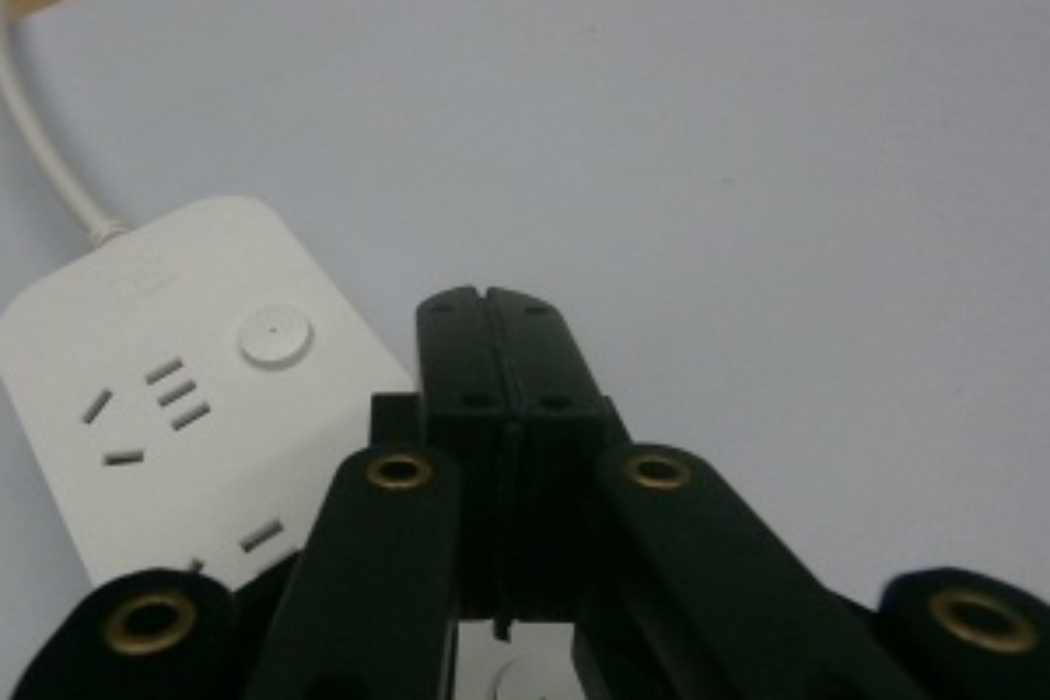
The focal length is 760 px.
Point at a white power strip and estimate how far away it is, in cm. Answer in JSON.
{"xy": [194, 362], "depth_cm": 15.2}
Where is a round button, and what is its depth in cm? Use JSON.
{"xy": [274, 330], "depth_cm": 15.1}
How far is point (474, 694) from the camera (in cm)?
11.4
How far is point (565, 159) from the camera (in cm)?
22.0
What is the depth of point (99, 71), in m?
0.262
